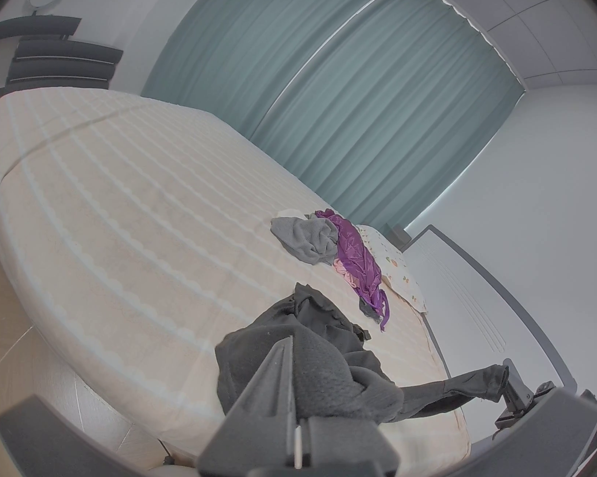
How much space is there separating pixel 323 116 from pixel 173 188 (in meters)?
1.496

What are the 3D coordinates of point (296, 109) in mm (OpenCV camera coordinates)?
(-17, -1120, 1455)

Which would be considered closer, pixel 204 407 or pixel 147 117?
pixel 204 407

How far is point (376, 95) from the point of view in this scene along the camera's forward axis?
1302 mm

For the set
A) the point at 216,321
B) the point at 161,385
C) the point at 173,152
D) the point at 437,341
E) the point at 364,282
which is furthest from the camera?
the point at 437,341

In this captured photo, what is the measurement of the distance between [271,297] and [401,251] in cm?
144.2

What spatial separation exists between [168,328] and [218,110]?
199.5 cm

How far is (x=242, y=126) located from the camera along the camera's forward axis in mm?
1576

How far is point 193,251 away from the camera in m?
0.311

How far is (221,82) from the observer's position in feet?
4.657

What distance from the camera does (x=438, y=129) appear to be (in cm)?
131.2

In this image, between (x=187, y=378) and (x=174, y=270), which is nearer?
(x=187, y=378)

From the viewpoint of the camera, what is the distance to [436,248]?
3.784ft

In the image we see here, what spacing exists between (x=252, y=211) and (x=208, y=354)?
16.35 inches

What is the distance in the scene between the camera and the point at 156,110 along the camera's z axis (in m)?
0.649

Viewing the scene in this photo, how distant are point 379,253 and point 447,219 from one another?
31.49 inches

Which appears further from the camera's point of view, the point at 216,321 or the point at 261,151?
the point at 261,151

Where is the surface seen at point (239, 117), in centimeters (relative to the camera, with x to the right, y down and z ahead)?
(-54.2, -113.0, 154.3)

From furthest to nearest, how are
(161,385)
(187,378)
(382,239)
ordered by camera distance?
(382,239)
(187,378)
(161,385)

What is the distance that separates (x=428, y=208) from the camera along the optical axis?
62.24 inches

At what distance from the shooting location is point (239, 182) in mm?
653

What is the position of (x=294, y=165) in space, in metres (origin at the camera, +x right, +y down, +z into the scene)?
(-0.038, -0.659, 1.660)

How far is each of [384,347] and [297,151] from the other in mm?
1594
